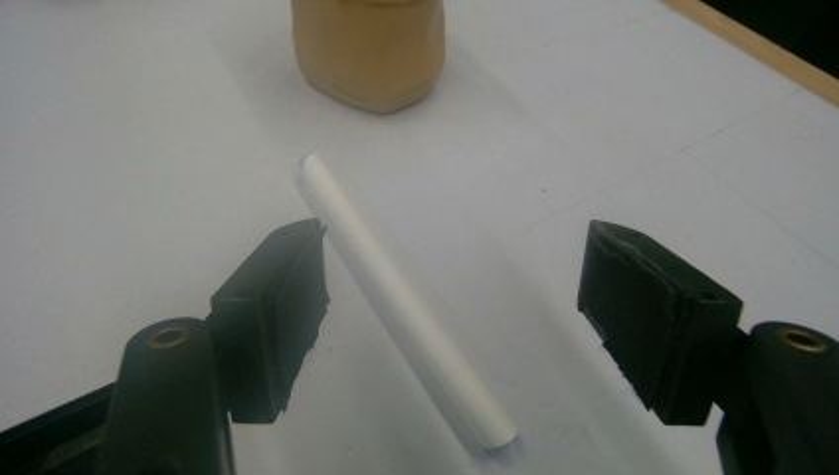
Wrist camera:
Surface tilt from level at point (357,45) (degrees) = 85°
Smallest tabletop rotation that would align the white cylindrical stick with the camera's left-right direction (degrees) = 57°
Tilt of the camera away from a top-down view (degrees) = 37°
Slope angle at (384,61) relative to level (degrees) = 82°
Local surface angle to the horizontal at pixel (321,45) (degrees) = 86°
